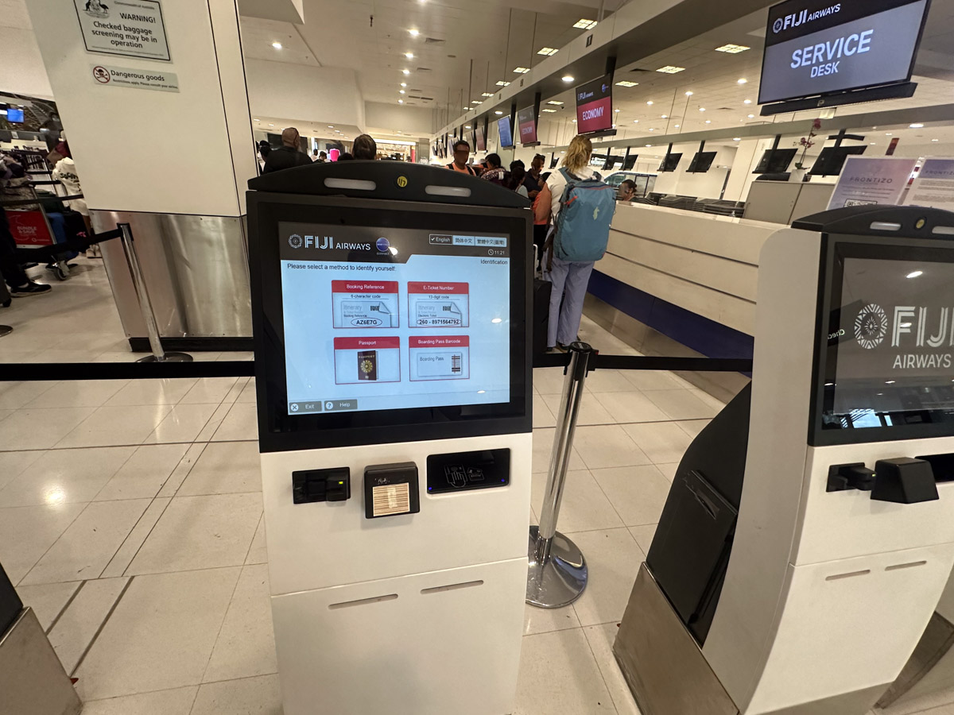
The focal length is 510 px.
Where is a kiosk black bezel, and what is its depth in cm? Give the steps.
Position in the image: (378, 420)
Edges: (253, 300), (528, 353)
Apparent span = √((528 − 253)² + (353 − 300)²) = 280 px
Real span ≈ 50.0 cm
Distance = focal length × real span / apparent span = 510 × 50.0 / 280 = 91.1 cm
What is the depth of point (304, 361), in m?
0.895
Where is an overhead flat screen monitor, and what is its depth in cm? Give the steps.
Position in the image: (595, 106)
Edges: (587, 133), (602, 76)
Apparent span = √((602 − 587)² + (133 − 76)²) = 59 px
Real span ≈ 52.5 cm
Distance = focal length × real span / apparent span = 510 × 52.5 / 59 = 453.8 cm
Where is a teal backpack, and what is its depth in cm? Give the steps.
Position in the image: (583, 218)
Edges: (576, 260), (595, 173)
Apparent span = √((595 − 576)² + (260 − 173)²) = 89 px
Real span ≈ 47.3 cm
Distance = focal length × real span / apparent span = 510 × 47.3 / 89 = 271.0 cm
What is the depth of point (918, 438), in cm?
99.0
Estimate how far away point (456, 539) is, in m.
0.998
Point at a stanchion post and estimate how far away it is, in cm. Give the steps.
Position in the image: (544, 539)
Edges: (548, 607), (576, 342)
Apparent span = √((576 − 548)² + (607 − 342)²) = 266 px
Real span ≈ 84.8 cm
Distance = focal length × real span / apparent span = 510 × 84.8 / 266 = 162.6 cm
